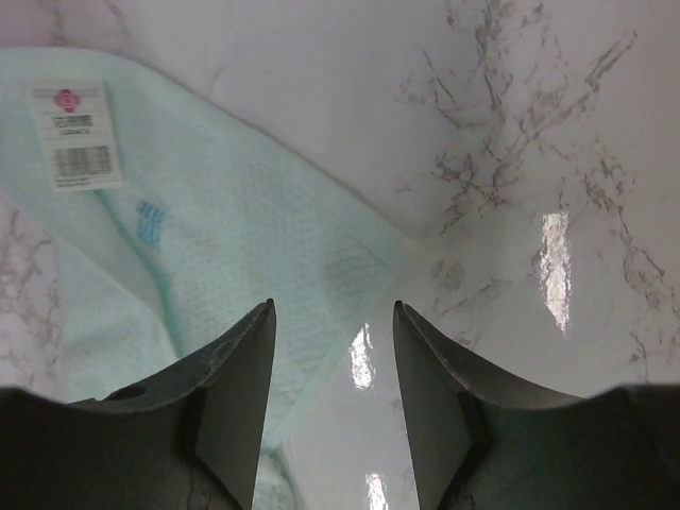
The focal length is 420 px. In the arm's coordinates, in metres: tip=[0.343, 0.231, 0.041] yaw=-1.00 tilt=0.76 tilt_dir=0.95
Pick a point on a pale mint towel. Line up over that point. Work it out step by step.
Pale mint towel: pixel (220, 223)
Where the gripper would land: (357, 292)
Offset right in the image ≈ -0.065 m
Offset up in the image ≈ 0.028 m
Image right, in the arm's axes = (cos(yaw), sin(yaw)) = (cos(-1.00), sin(-1.00)) = (0.540, -0.841)
Image up, in the arm's axes = (-sin(yaw), cos(yaw)) = (0.841, 0.540)
Move = offset right * image right + offset up * image up = -0.065 * (0.540, -0.841) + 0.028 * (0.841, 0.540) = (-0.012, 0.070) m
New position = tip + move = (0.343, 0.231) + (-0.012, 0.070) = (0.331, 0.301) m
Length of the move = sqrt((-0.012)^2 + 0.070^2) = 0.071 m
Already lined up (within 0.02 m)? 0.071 >= 0.02, so no
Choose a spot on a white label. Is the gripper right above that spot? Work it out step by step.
White label: pixel (71, 116)
Where the gripper would land: (357, 292)
Offset right in the image ≈ -0.138 m
Offset up in the image ≈ 0.078 m
Image right, in the arm's axes = (cos(yaw), sin(yaw)) = (cos(-1.00), sin(-1.00)) = (0.540, -0.841)
Image up, in the arm's axes = (-sin(yaw), cos(yaw)) = (0.841, 0.540)
Move = offset right * image right + offset up * image up = -0.138 * (0.540, -0.841) + 0.078 * (0.841, 0.540) = (-0.009, 0.158) m
New position = tip + move = (0.343, 0.231) + (-0.009, 0.158) = (0.334, 0.389) m
Length of the move = sqrt((-0.009)^2 + 0.158^2) = 0.158 m
Lined up (within 0.02 m)? 0.158 >= 0.02, so no
